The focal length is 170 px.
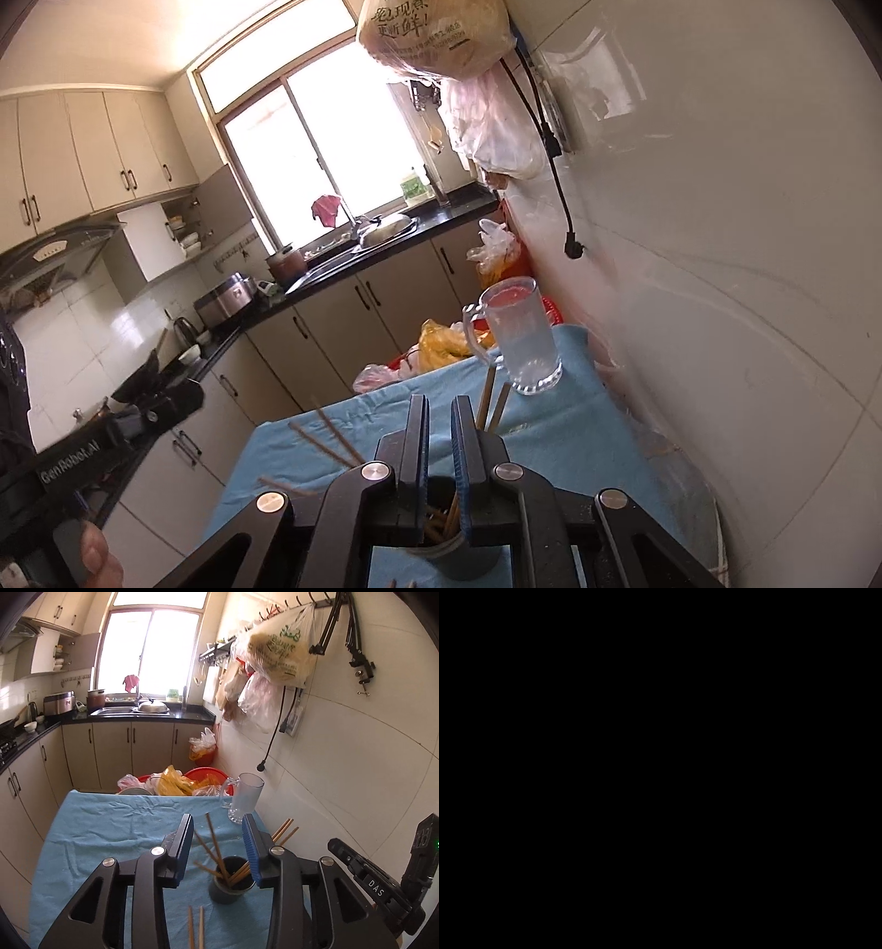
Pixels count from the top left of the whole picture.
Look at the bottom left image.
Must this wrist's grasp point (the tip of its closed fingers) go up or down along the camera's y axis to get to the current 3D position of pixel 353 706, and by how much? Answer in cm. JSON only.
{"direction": "up", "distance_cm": 22.3}

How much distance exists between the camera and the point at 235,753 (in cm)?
104.5

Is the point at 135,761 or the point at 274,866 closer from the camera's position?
the point at 274,866

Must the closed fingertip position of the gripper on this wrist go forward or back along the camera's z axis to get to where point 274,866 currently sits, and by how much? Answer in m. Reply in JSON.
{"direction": "back", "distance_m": 0.057}

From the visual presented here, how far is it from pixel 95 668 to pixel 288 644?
1992mm

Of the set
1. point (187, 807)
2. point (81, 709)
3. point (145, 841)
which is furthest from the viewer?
point (81, 709)

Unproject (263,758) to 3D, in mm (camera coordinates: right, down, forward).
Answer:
(210, -73, 755)

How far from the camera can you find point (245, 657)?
0.485 m

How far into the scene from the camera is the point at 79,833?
33.4 cm

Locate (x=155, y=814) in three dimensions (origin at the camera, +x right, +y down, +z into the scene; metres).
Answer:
(-0.194, 0.123, 0.489)

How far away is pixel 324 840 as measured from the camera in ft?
1.375

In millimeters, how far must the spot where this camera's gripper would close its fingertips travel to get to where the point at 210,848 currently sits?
341

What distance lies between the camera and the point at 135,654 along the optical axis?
1359mm

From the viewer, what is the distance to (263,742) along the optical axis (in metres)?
0.756

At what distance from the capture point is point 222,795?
532 mm

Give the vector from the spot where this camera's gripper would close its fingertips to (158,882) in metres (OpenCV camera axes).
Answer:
(-0.028, 0.015, -0.067)

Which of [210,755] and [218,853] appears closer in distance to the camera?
[218,853]

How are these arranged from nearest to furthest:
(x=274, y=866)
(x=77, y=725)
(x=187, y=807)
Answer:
1. (x=274, y=866)
2. (x=187, y=807)
3. (x=77, y=725)

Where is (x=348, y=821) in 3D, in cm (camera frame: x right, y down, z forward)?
(35.9, 12.8, 34.8)

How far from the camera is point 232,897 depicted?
26.3 centimetres

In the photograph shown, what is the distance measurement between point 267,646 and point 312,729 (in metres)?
0.301

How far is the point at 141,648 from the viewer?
1.342m

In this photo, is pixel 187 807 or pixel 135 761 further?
pixel 135 761

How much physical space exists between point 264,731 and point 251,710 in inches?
4.02

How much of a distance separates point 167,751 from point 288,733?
1115 mm

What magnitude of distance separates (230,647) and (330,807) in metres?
1.157

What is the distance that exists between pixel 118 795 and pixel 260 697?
2.160 feet
